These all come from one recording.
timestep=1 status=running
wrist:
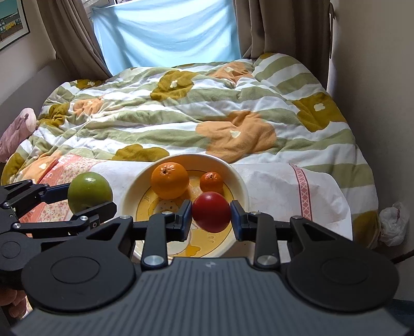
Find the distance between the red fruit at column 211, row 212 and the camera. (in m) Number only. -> 0.128
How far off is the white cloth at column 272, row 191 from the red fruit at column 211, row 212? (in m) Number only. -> 0.195
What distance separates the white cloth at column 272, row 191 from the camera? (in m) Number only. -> 0.295
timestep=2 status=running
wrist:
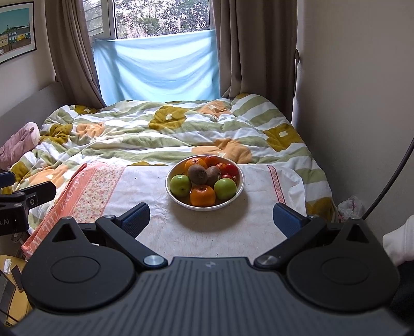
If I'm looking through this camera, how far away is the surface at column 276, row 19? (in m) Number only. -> 1.065
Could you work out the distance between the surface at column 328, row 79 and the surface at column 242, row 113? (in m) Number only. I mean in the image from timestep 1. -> 0.816
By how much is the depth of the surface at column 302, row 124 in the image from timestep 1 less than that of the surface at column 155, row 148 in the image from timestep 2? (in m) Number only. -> 0.363
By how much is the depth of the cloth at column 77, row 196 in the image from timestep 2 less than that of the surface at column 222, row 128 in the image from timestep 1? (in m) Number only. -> 0.206
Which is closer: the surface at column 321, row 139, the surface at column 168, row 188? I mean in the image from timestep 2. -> surface at column 168, row 188
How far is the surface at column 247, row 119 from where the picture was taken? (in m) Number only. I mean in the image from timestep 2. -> 1.194
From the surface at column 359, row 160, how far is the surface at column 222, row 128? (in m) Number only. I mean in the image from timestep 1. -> 0.481
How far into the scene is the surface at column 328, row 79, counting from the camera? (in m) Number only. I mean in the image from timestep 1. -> 1.022
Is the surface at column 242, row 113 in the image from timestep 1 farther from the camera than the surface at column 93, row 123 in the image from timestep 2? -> Nope
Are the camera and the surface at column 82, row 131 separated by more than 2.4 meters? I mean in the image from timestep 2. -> Nope
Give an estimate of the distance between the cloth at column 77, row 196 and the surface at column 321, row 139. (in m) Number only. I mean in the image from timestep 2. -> 1.259
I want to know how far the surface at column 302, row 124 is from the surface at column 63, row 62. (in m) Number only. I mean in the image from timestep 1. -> 1.854
